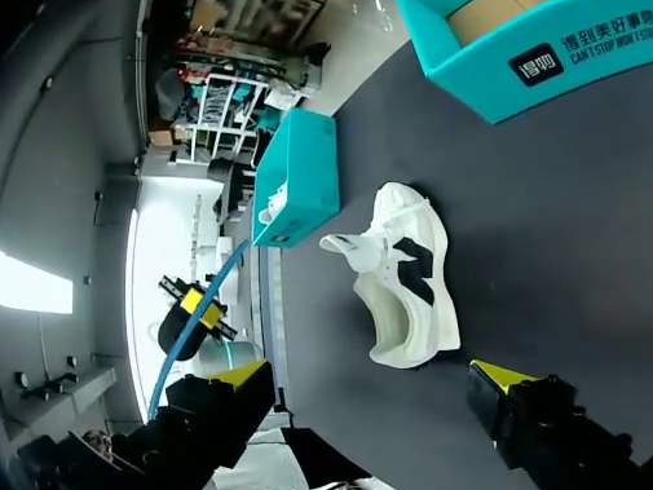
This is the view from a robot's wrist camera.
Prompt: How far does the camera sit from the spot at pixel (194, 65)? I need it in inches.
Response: 96.7

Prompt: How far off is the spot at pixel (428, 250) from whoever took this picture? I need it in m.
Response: 0.360

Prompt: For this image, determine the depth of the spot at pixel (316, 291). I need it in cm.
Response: 76.2

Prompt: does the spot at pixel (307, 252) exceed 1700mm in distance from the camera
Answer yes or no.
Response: No.

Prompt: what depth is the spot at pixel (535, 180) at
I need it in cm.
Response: 24.7

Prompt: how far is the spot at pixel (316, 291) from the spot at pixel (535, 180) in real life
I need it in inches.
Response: 24.5

